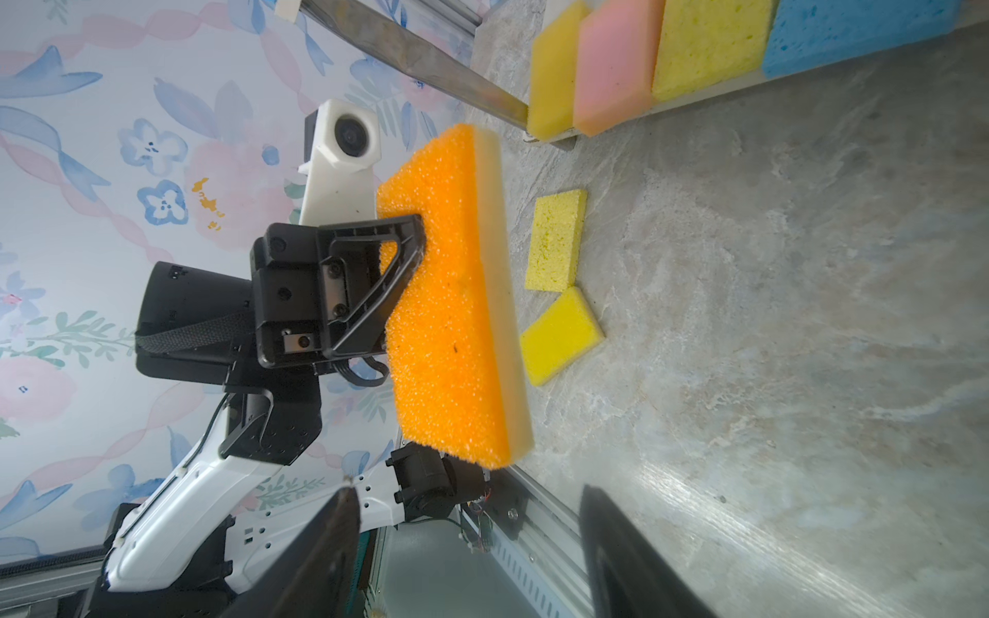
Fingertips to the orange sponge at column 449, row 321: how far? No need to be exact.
6 cm

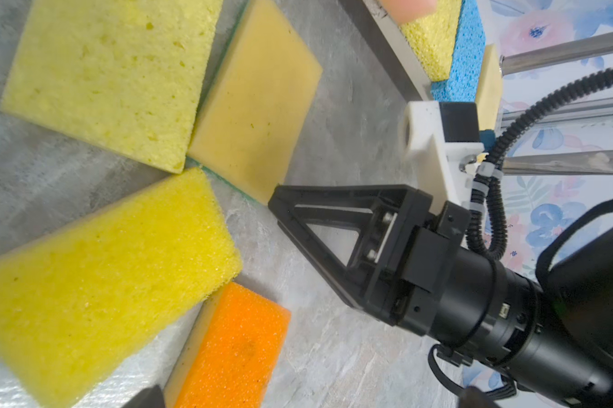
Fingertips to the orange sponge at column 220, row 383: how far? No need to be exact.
14 cm

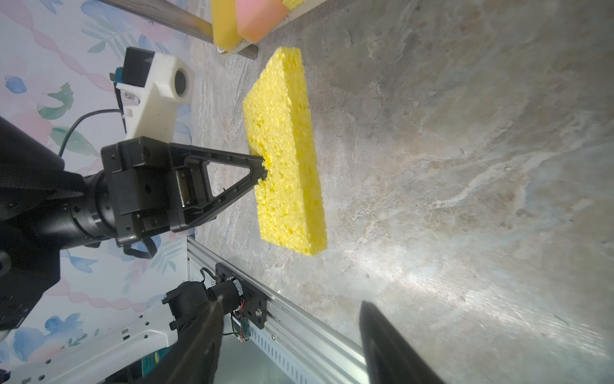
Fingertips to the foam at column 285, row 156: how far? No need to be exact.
9 cm

